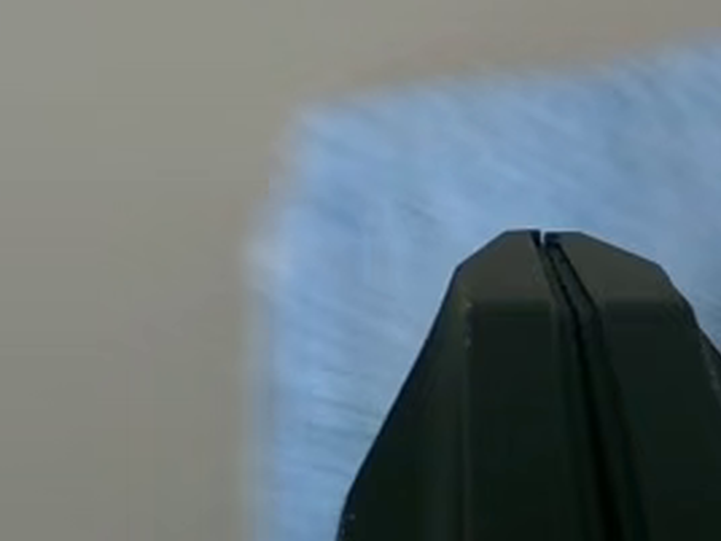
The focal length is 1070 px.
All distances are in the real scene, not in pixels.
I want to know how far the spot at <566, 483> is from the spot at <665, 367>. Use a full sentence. As the crow flies, the spot at <566, 483> to the spot at <665, 367> is 1.2 centimeters.
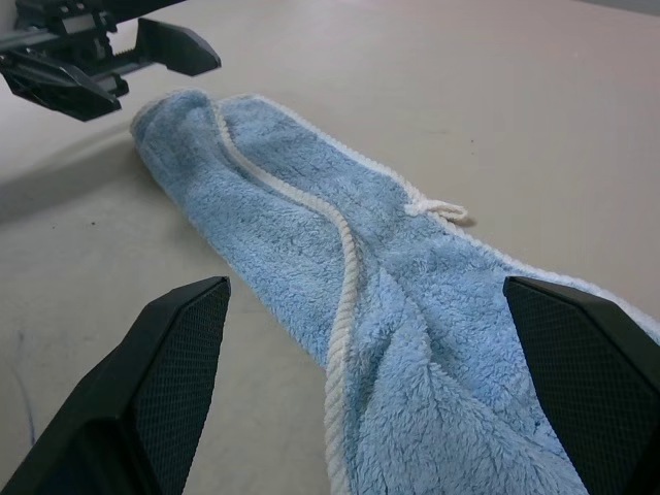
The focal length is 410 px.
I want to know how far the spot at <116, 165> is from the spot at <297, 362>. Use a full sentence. As the crow flies, the spot at <116, 165> to the spot at <297, 362> is 22.4 centimeters.
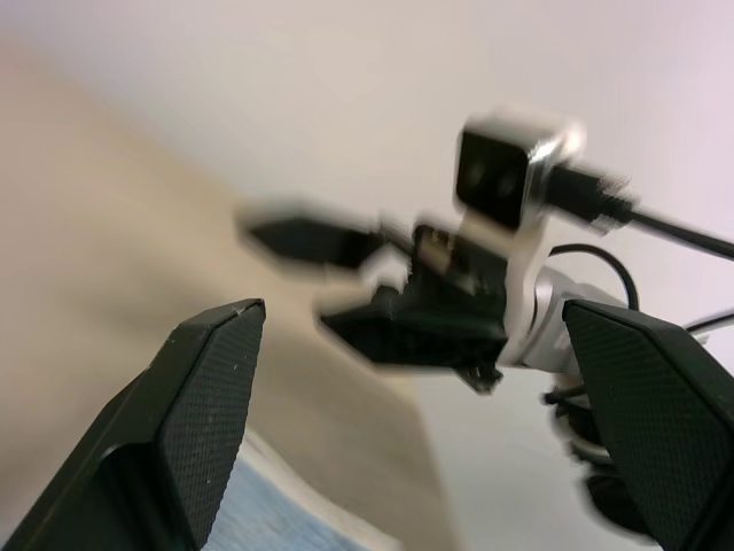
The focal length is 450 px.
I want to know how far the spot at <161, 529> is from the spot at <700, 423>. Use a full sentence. As the crow flies, the spot at <161, 529> to the spot at <700, 423> is 7.8 centimeters.
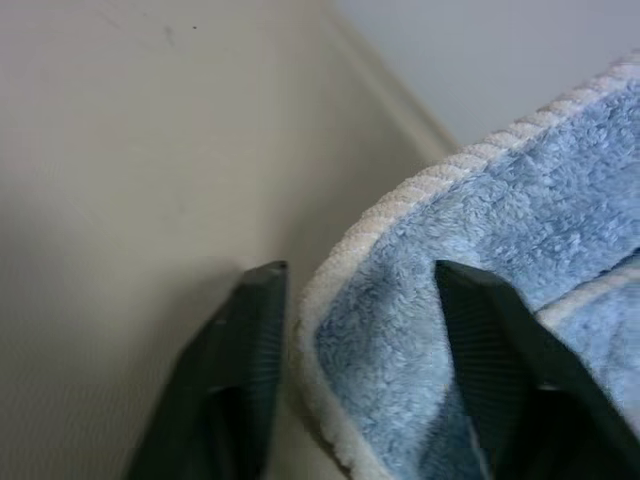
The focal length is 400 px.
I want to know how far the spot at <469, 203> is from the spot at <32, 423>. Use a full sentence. As the crow flies, the spot at <469, 203> to the spot at <32, 423> is 11.4 centimeters.
